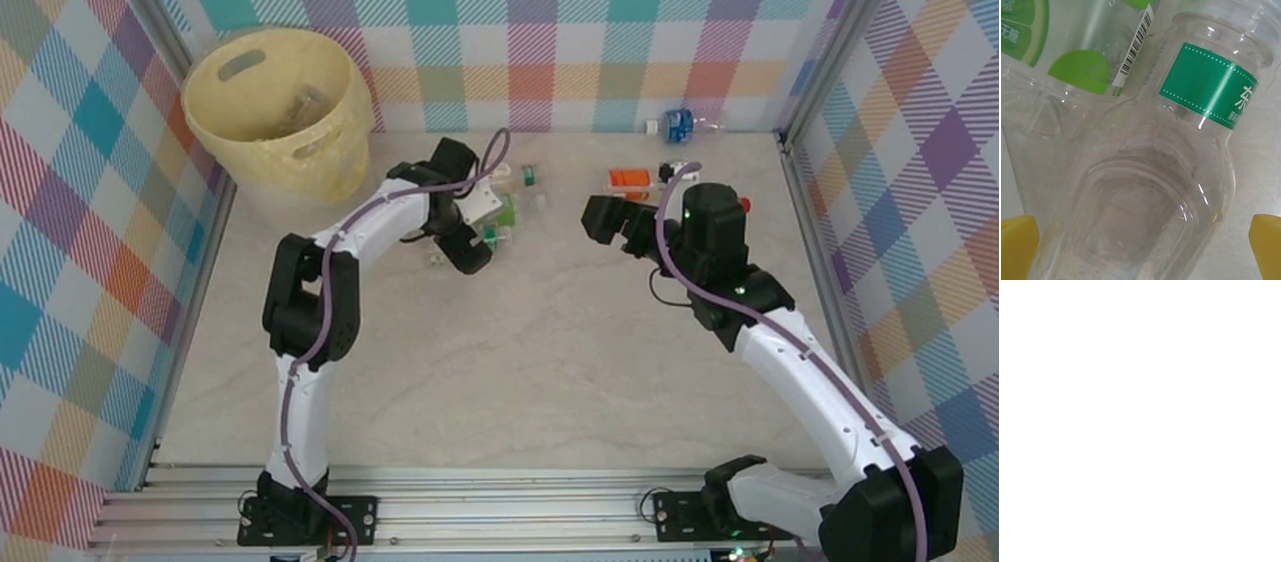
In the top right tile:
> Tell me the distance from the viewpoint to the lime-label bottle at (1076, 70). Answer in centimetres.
It's 7.4 cm away.
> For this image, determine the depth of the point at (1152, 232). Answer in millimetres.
Maybe 133 mm.
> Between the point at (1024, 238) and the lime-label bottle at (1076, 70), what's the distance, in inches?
About 2.5 in, straight-line.
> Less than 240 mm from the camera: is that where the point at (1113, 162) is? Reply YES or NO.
YES.
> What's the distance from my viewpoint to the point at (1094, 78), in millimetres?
Around 78 mm.
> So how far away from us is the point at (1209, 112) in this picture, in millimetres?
About 74 mm from the camera.
